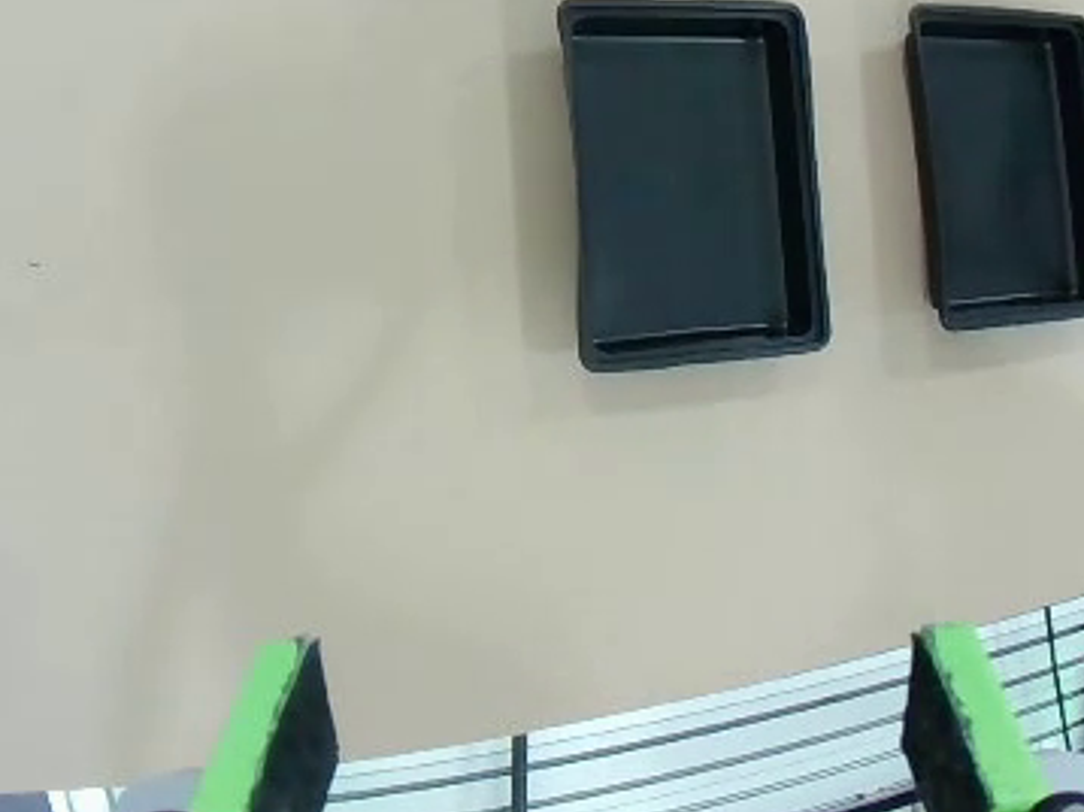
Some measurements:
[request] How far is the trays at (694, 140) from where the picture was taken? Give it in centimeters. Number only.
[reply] 58.9
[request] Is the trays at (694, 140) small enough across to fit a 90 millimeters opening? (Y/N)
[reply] N
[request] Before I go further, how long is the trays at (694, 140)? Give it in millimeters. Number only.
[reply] 190
